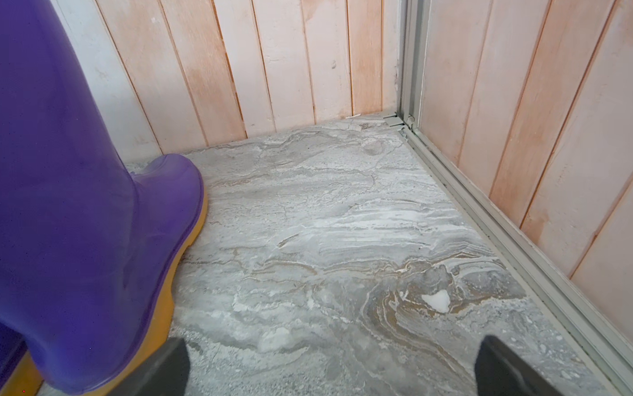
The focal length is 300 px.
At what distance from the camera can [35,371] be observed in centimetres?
23.4

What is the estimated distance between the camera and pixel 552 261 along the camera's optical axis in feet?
0.975

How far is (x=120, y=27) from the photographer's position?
0.399 m

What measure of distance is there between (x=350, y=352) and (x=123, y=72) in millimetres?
446

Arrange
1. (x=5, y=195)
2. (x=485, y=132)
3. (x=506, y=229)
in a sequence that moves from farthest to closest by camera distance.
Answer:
(x=485, y=132)
(x=506, y=229)
(x=5, y=195)

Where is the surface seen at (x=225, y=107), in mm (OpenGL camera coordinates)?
(-141, 133, -473)

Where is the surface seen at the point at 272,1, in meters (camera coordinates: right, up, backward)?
(-0.059, 0.252, -0.404)

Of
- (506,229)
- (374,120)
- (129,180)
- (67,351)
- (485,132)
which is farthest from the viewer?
(374,120)

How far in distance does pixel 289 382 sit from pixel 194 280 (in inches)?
4.93

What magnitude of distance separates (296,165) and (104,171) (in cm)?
22.8

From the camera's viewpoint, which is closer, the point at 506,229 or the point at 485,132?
the point at 506,229

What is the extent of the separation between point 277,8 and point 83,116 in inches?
12.28

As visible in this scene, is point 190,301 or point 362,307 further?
point 190,301

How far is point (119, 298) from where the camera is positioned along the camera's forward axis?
213 millimetres

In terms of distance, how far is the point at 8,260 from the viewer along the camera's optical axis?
0.511 ft

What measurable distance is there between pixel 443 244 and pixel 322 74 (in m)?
0.313

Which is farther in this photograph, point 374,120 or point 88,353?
point 374,120

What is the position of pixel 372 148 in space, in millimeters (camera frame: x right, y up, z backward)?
(78, 64, -408)

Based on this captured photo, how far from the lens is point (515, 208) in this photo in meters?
0.329

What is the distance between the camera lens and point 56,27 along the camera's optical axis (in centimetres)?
16.8

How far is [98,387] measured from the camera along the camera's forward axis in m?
0.204

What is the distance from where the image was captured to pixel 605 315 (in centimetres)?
25.4

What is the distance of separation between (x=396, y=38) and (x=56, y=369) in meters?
0.501
